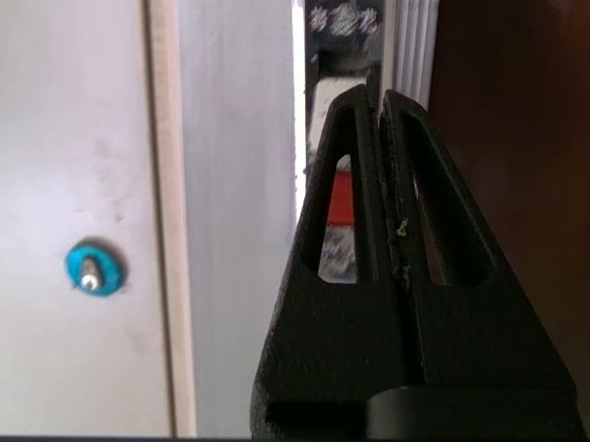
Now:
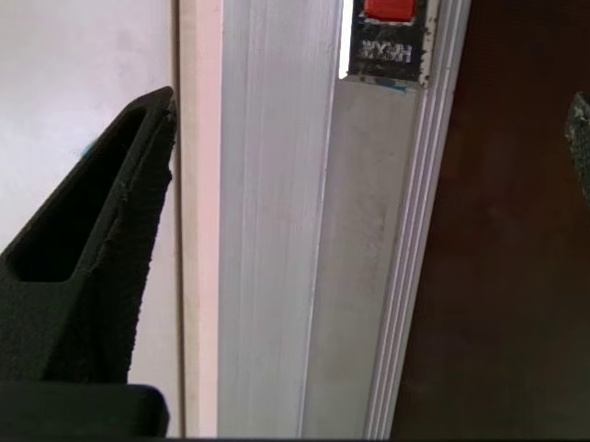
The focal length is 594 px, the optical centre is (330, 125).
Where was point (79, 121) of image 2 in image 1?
[61, 225]
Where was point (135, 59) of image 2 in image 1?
[114, 164]
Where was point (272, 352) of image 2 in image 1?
out of view
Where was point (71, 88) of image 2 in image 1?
[51, 193]
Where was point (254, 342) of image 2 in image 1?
out of view
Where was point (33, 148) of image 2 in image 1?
[16, 253]
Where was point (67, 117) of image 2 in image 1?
[49, 221]
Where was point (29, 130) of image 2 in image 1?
[11, 236]
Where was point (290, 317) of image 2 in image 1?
out of view
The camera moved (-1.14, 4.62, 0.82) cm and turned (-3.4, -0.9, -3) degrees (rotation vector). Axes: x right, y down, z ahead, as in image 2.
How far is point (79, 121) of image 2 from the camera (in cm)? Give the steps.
In image 1: (61, 225)
Lens distortion: small
With the camera's turn undone = (61, 225) rotated by (3.4, 0.9, 3) degrees = (70, 175)
Disparity in y = 175 − 121 = 54 px
Pixels from centre = 175 − 125 = 50 px
Depth = (focal length × move down − pixels from centre × move ahead) / disparity = (594 × 4.62 − 50 × 0.82) / 54 = (2744.28 − 41) / 54 = 2703.28 / 54 = 50.1 cm
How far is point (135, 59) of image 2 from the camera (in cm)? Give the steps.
In image 1: (114, 164)
Lens distortion: small
With the camera's turn undone = (114, 164) rotated by (3.4, 0.9, 3) degrees = (124, 118)
Disparity in y = 118 − 59 = 59 px
Pixels from centre = 118 − 125 = -7 px
Depth = (focal length × move down − pixels from centre × move ahead) / disparity = (594 × 4.62 − (-7) × 0.82) / 59 = (2744.28 − (-5.74)) / 59 = 2750.02 / 59 = 46.6 cm
